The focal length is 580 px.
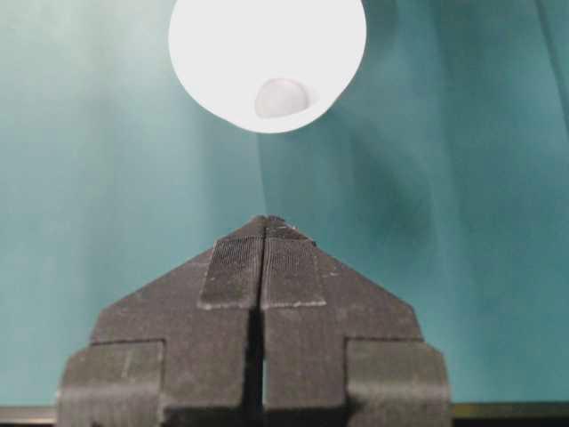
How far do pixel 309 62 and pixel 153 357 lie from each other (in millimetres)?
229

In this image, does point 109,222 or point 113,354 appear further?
point 109,222

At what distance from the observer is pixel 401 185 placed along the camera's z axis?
288 mm

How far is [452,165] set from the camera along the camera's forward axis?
0.288 meters

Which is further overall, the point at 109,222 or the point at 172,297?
the point at 109,222

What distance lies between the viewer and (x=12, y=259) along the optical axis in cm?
29.5

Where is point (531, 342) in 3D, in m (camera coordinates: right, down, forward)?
(0.117, 0.057, 0.271)

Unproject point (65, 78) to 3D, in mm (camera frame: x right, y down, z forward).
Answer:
(-116, -77, 311)

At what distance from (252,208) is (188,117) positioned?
6.0cm

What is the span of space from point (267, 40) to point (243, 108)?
1.40 inches

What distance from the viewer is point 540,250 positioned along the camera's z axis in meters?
0.278

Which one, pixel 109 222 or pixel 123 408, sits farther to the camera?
pixel 109 222

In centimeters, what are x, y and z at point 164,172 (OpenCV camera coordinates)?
(-6.0, -2.6, 29.8)

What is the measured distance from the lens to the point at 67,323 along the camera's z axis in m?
0.287

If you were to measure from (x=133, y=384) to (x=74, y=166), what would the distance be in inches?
9.42

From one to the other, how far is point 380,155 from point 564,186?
0.297ft

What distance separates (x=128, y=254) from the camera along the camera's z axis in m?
0.291

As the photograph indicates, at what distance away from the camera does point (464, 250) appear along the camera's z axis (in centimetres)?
28.0

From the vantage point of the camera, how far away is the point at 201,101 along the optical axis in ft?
0.730

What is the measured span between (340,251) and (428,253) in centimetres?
4.3

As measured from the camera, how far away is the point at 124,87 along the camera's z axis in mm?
308
